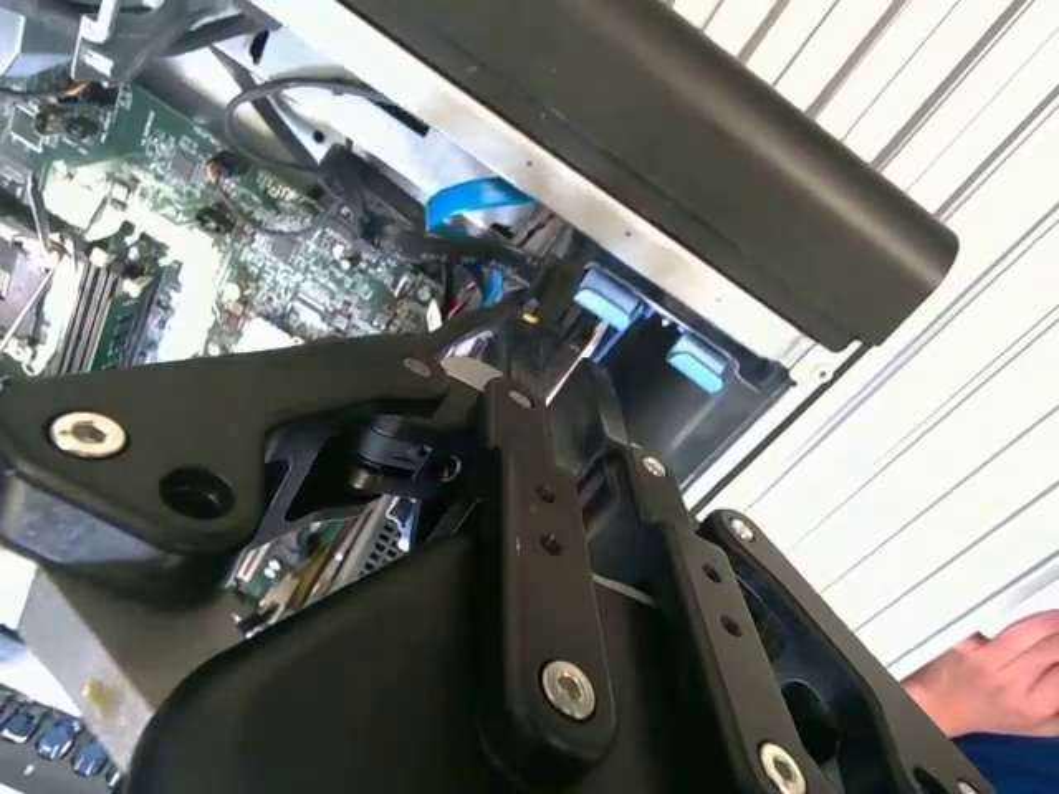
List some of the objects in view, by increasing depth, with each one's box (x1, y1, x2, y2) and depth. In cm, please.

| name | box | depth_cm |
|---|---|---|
| blue cable | [425, 177, 533, 308] | 16.5 |
| blue plastic latch | [574, 270, 639, 331] | 17.3 |
| blue plastic latch | [667, 336, 726, 395] | 17.8 |
| green circuit board | [0, 86, 440, 369] | 32.0 |

